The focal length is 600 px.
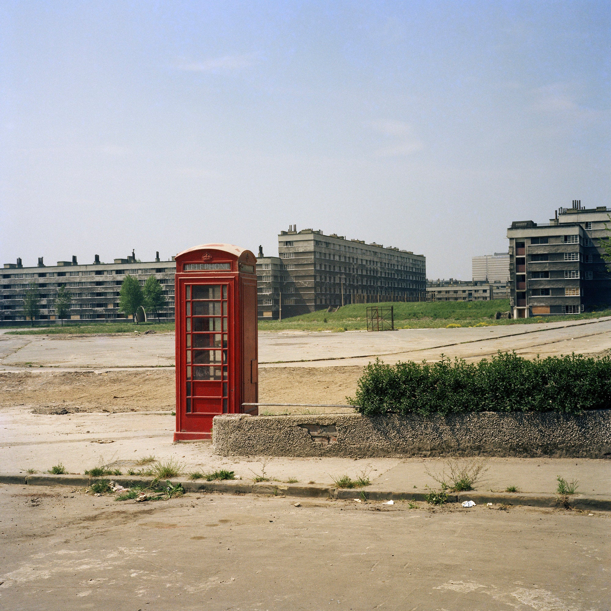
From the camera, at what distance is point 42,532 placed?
633cm

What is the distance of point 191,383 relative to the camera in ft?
34.7

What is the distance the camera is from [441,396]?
861 centimetres

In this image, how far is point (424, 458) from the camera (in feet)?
28.4

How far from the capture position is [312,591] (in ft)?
15.0

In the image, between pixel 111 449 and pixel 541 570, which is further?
pixel 111 449

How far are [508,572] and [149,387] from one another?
16.4 metres

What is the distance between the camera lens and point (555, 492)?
6.79 metres

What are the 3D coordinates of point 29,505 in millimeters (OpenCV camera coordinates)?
(-3471, 2517, 7492)

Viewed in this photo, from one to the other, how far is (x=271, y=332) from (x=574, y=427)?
162 ft

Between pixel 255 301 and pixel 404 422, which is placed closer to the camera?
pixel 404 422

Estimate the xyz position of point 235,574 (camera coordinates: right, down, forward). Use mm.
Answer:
(-580, 2246, 4969)

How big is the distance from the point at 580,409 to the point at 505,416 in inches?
38.7

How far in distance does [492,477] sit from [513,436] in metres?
1.07

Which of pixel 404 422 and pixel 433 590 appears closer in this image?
pixel 433 590

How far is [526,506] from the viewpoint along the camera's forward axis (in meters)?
6.71

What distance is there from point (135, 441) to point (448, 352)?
63.0ft

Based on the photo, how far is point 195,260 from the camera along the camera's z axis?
1048cm

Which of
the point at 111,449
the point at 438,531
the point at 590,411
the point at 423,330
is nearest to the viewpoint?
the point at 438,531

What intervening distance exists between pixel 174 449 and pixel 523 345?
23.0 meters

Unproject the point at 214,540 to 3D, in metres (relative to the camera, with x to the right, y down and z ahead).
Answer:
(-0.90, 2.33, 5.91)

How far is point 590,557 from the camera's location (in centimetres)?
507

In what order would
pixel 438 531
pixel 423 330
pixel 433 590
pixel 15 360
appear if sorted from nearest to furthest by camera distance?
pixel 433 590 → pixel 438 531 → pixel 15 360 → pixel 423 330
